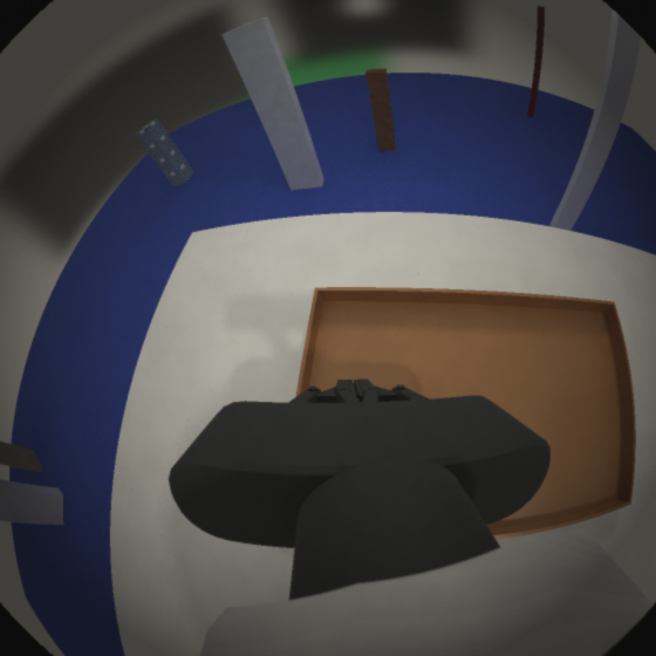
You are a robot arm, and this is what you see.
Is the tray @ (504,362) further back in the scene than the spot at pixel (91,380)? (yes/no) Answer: No.
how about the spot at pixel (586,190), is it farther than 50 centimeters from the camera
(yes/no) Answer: Yes.
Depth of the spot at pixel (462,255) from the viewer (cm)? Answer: 23.9 centimeters.
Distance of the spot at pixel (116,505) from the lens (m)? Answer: 0.205 meters.
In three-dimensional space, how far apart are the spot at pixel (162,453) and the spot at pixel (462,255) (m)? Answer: 0.375 meters.
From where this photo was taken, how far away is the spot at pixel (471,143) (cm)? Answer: 140.4 centimeters.
